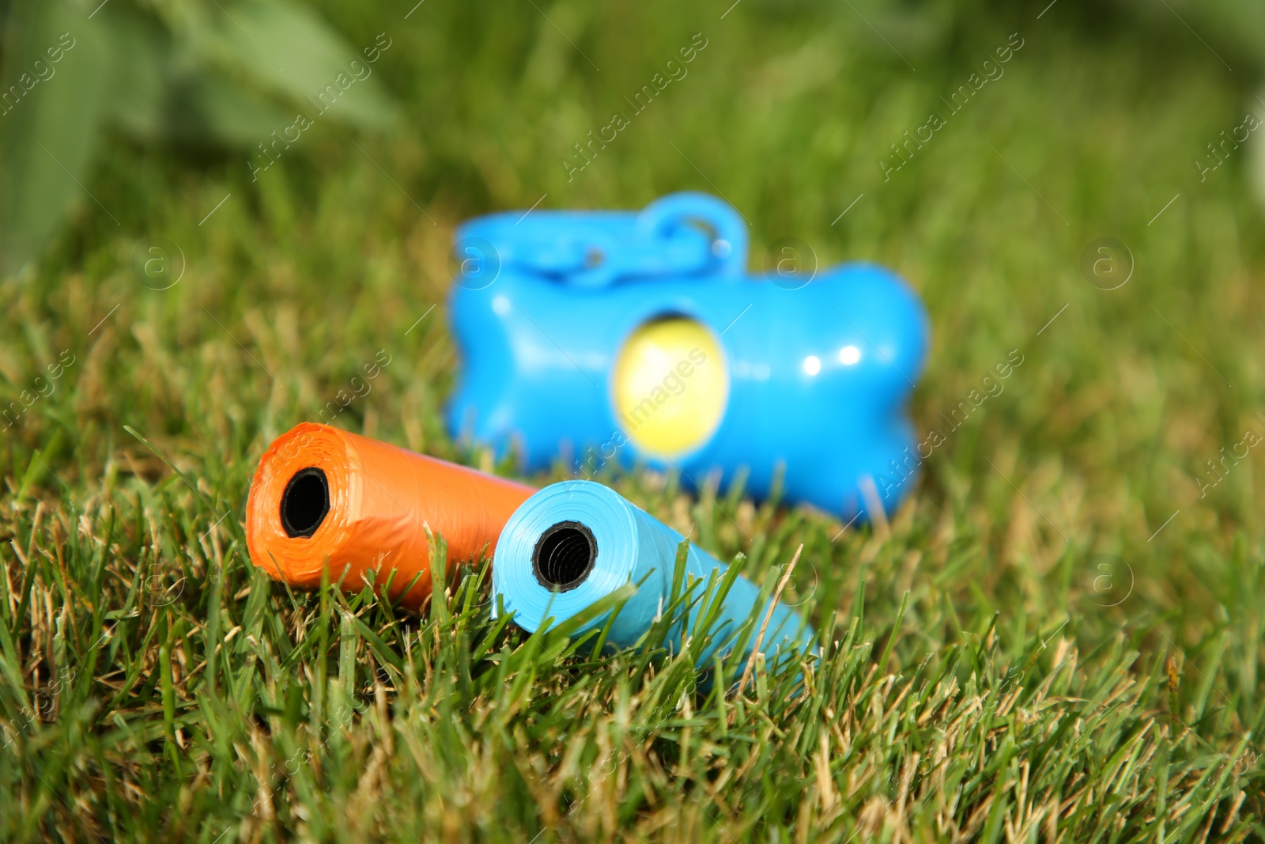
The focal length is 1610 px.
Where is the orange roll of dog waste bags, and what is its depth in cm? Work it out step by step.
Location: (367, 512)
Endpoints: (248, 506), (509, 516)
Size in pixels = sqrt((509 - 248)^2 + (516 - 506)^2) = 261 px
Physical size: about 3.8 cm
Distance from the camera = focal length * physical size / size in pixels = 1610 * 3.8 / 261 = 23.4 cm
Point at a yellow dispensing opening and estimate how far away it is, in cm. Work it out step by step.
Location: (670, 386)
Endpoints: (662, 456), (677, 316)
Size in pixels = sqrt((677 - 662)^2 + (456 - 316)^2) = 141 px
Physical size: about 2.7 cm
Distance from the camera = focal length * physical size / size in pixels = 1610 * 2.7 / 141 = 30.8 cm
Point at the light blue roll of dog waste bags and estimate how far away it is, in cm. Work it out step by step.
Location: (611, 557)
Endpoints: (503, 531), (811, 635)
Size in pixels = sqrt((811 - 503)^2 + (635 - 531)^2) = 325 px
Physical size: about 4.7 cm
Distance from the camera = focal length * physical size / size in pixels = 1610 * 4.7 / 325 = 23.3 cm
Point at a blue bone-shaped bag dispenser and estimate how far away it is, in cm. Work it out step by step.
Location: (683, 353)
Endpoints: (452, 300), (904, 403)
Size in pixels = sqrt((904 - 452)^2 + (403 - 300)^2) = 464 px
Physical size: about 8.8 cm
Distance from the camera = focal length * physical size / size in pixels = 1610 * 8.8 / 464 = 30.5 cm
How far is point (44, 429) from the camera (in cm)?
29.7
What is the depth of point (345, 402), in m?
0.333
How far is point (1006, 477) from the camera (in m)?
0.345
